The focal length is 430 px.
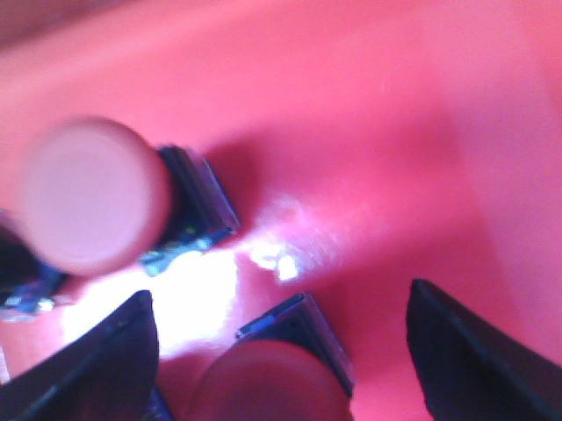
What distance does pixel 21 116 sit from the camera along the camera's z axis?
0.19 meters

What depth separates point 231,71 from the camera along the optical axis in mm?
177

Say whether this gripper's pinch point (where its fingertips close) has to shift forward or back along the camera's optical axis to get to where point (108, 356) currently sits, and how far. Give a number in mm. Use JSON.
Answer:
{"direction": "back", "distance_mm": 32}

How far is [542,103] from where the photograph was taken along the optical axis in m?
0.16

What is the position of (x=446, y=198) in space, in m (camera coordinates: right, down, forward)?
(0.063, -0.001, 0.164)

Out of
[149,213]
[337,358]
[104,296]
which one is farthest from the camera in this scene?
[104,296]

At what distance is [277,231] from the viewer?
0.561ft

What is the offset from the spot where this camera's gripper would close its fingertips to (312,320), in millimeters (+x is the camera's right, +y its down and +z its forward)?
(8, 7, 23)

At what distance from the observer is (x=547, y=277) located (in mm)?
158

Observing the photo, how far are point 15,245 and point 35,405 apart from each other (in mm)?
108

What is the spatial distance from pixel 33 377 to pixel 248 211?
0.11m

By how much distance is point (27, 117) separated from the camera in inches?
7.41

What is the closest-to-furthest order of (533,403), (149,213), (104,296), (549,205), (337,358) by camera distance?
(533,403) < (149,213) < (337,358) < (549,205) < (104,296)

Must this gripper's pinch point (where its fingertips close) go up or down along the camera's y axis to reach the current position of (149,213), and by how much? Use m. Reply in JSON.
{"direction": "up", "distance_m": 0.029}

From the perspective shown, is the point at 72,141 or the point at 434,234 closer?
the point at 72,141

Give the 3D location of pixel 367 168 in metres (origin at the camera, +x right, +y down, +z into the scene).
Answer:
(0.035, -0.012, 0.168)

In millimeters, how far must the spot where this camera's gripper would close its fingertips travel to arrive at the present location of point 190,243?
39

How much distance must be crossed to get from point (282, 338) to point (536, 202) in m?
0.11

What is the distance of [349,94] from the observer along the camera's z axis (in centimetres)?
17.1

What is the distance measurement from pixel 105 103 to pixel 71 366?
0.13 m

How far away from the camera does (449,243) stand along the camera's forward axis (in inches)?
6.41

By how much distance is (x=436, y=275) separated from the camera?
0.16 metres

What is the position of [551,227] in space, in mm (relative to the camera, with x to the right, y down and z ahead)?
(99, 10, 158)

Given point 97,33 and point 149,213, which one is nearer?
point 149,213

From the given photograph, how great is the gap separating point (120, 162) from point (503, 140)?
13.6 centimetres

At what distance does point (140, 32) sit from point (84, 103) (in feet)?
0.13

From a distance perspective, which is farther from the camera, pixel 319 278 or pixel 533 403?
pixel 319 278
